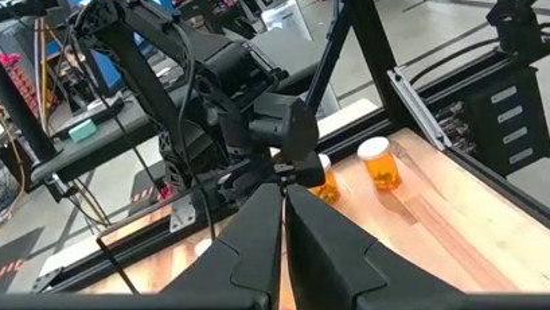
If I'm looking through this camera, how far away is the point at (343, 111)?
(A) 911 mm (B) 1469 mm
A
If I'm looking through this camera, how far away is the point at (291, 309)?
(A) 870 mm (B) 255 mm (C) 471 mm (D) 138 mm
C
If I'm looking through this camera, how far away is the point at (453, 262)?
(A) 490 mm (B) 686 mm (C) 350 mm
A
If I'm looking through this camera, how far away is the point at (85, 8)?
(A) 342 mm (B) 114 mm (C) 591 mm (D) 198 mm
C
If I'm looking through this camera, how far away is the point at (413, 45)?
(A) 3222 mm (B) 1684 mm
A
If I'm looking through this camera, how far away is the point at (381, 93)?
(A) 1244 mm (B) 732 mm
B
